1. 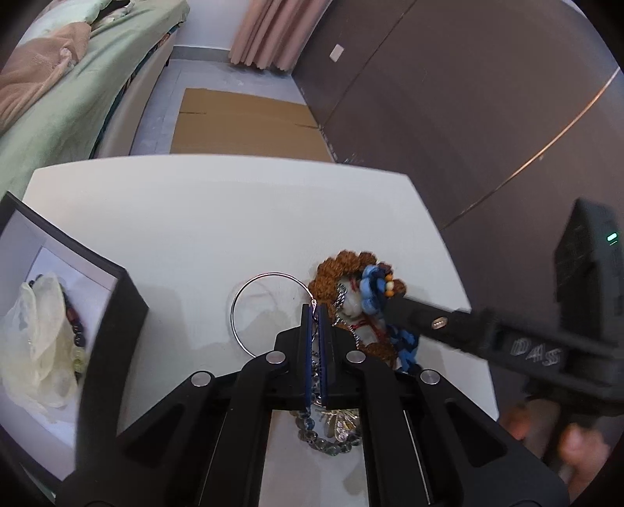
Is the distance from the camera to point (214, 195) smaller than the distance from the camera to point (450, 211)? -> yes
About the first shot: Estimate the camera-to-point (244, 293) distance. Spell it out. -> fifteen centimetres
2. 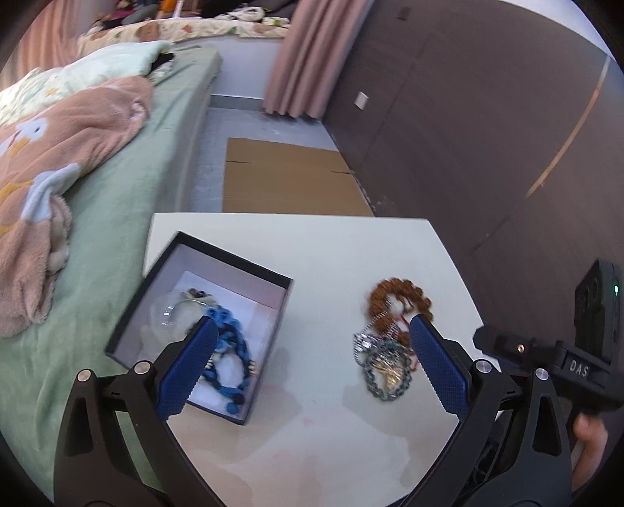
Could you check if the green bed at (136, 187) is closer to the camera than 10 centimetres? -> no
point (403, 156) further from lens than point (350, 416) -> yes
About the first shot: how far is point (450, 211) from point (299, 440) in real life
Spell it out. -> sixty-seven centimetres
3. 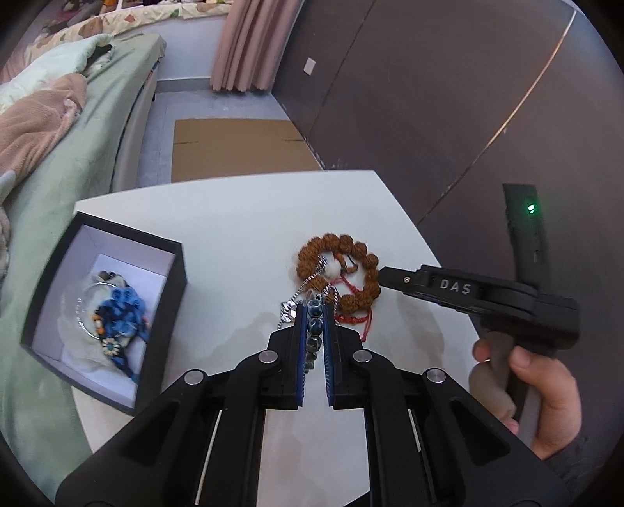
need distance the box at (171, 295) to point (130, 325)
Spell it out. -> five centimetres
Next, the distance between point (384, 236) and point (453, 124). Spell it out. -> fifty-two centimetres
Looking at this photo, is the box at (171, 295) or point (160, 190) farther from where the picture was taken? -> point (160, 190)
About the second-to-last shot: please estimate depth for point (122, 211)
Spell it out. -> twenty-three centimetres
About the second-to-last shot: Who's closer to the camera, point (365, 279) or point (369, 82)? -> point (365, 279)
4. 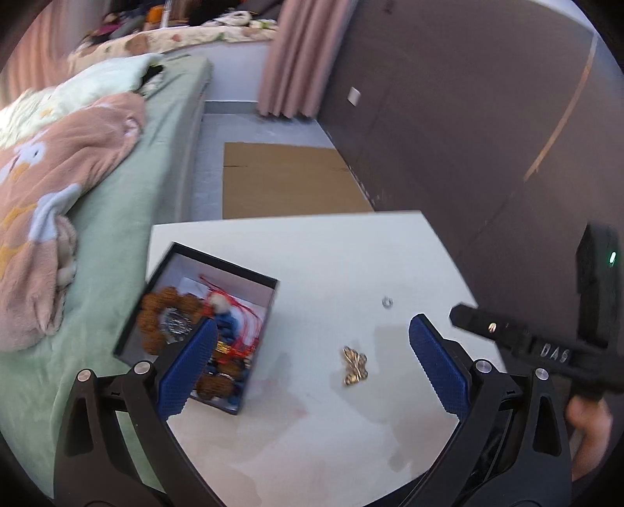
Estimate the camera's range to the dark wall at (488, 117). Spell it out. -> fifty-one centimetres
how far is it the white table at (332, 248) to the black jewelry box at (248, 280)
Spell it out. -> fourteen centimetres
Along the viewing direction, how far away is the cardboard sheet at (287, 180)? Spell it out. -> one hundred twelve centimetres
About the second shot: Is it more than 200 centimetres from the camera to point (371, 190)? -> no
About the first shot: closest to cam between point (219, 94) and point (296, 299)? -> point (296, 299)
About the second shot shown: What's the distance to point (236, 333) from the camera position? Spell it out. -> eighteen centimetres
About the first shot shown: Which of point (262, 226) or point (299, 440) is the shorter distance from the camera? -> point (299, 440)
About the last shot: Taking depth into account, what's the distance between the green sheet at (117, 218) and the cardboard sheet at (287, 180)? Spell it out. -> ninety-two centimetres
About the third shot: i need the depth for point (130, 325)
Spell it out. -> fourteen centimetres
